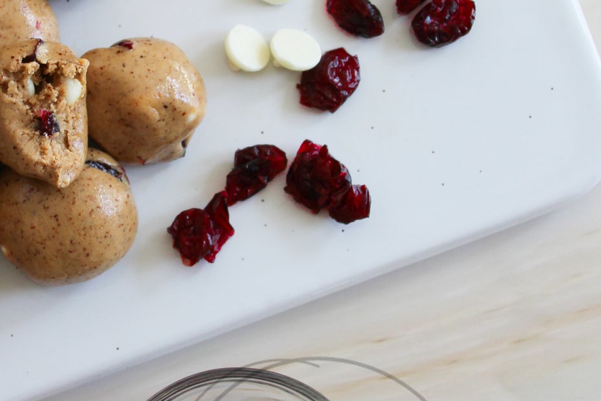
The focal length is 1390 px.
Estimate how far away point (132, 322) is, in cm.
33.1
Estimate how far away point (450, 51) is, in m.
0.341
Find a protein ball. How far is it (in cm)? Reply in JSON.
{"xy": [37, 111], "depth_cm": 30.1}
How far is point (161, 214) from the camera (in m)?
0.334
